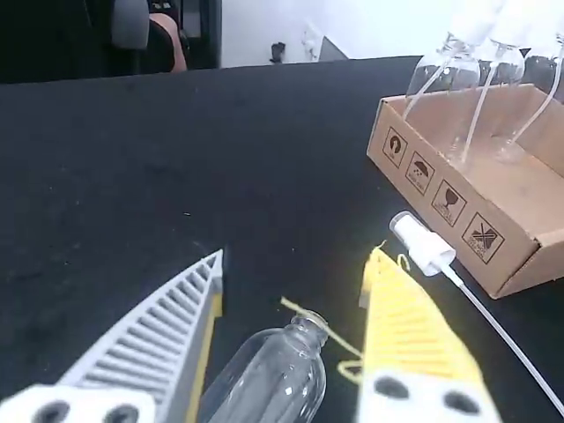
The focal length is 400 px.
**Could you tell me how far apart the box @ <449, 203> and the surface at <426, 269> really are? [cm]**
5.1 centimeters

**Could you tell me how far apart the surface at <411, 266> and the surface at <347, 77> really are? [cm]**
32.1 centimeters

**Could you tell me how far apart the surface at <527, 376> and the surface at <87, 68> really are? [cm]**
77.1 centimeters

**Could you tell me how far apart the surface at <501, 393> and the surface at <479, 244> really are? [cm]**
8.8 centimeters

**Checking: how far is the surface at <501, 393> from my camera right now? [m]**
0.213 meters

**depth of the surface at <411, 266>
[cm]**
27.9 centimeters

